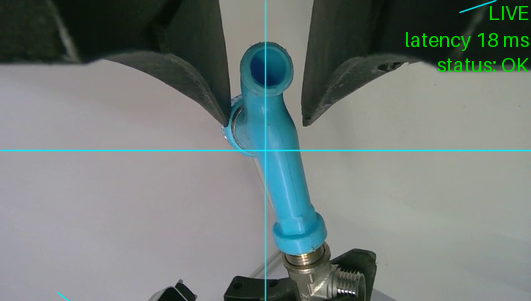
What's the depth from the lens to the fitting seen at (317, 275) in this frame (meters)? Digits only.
0.134
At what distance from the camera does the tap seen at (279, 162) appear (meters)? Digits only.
0.118
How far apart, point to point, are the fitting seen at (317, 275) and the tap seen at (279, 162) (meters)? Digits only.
0.063
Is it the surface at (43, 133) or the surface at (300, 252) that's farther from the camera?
surface at (43, 133)
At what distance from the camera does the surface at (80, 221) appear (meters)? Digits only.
0.610
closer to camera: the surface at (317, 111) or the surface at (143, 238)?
surface at (317, 111)
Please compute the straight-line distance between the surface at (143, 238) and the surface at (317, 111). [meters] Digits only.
0.717
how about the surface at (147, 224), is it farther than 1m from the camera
Nope
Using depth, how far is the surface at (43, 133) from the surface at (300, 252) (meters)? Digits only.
0.652
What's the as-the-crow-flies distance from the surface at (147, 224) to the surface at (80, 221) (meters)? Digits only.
0.155
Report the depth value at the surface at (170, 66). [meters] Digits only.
0.074
